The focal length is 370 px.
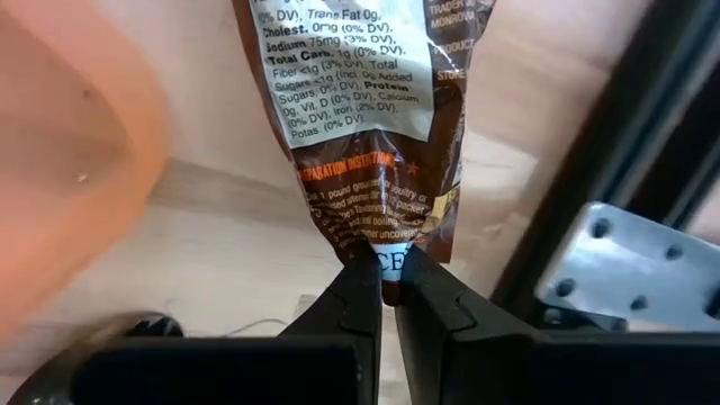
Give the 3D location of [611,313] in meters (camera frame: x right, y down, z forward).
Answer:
(0.124, 0.056, 0.179)

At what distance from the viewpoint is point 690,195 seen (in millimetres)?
172

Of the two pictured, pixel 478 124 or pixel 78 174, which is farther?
pixel 478 124

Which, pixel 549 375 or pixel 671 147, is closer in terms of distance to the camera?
pixel 549 375

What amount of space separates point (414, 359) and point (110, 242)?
0.110 meters

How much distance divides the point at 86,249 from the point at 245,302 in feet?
0.194

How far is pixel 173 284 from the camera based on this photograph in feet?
0.454

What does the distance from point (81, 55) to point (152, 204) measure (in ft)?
0.159

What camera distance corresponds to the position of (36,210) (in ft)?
0.380

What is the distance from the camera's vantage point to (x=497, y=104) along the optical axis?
0.148m

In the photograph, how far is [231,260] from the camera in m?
0.141

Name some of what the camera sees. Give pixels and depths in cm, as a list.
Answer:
- orange bin (68,147): 11.2 cm

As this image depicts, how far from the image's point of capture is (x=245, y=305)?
150 mm

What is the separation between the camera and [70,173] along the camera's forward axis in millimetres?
114

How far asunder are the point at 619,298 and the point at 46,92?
24.1 cm

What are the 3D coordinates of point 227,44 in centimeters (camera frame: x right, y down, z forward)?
(-4.1, -4.8, 11.3)

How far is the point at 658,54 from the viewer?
143 mm

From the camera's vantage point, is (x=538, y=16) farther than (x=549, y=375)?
Yes
